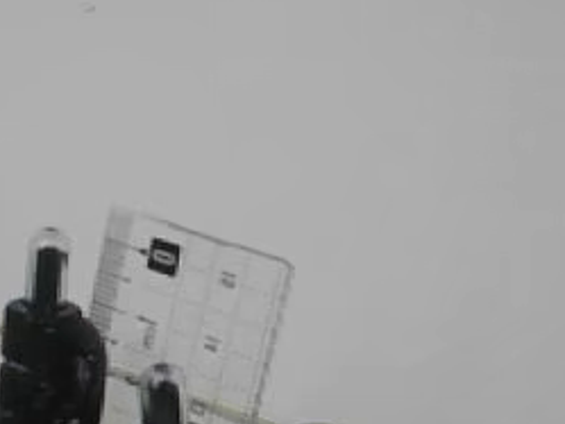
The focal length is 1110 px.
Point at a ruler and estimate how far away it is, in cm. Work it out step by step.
Location: (194, 300)
Edges: (94, 320), (269, 365)
Size in pixels = sqrt((269 - 94)^2 + (365 - 320)^2) = 181 px
Actual size: about 2.7 cm
Depth = focal length * actual size / size in pixels = 1110 * 2.7 / 181 = 16.6 cm
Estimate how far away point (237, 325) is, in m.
0.156
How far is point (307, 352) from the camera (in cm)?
32.7
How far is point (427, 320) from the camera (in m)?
0.337
